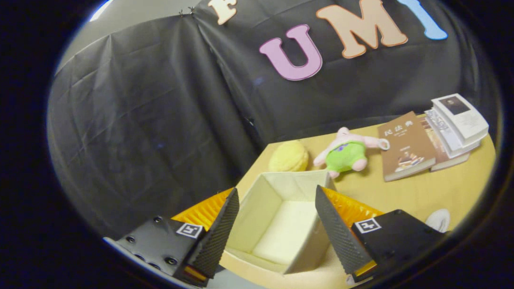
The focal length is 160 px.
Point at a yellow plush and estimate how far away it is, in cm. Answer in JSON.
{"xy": [289, 156], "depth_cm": 56.7}
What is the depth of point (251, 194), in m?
0.37
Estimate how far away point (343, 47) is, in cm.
59.7
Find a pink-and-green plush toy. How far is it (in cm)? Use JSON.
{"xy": [349, 151], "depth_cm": 42.9}
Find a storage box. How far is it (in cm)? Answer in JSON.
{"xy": [281, 223], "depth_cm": 37.9}
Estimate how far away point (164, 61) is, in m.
0.68
